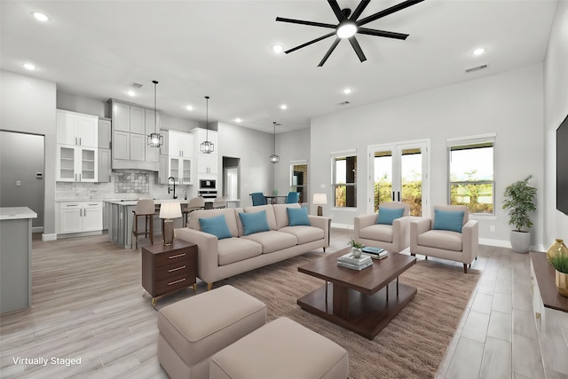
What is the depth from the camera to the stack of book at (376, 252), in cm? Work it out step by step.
Opposite edges: (361, 250), (388, 254)
Actual size parallel to the image plane: about 29.8 cm
Apparent size = sqrt((388 - 361)^2 + (254 - 250)^2) = 27 px
Focal length: about 250 px
Distance = focal length * actual size / apparent size = 250 * 29.8 / 27 = 275.9 cm
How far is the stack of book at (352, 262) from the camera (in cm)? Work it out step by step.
Opposite edges: (337, 260), (372, 263)
Actual size parallel to the image plane: about 35.3 cm
Apparent size = sqrt((372 - 337)^2 + (263 - 260)^2) = 35 px
Distance = focal length * actual size / apparent size = 250 * 35.3 / 35 = 252.1 cm
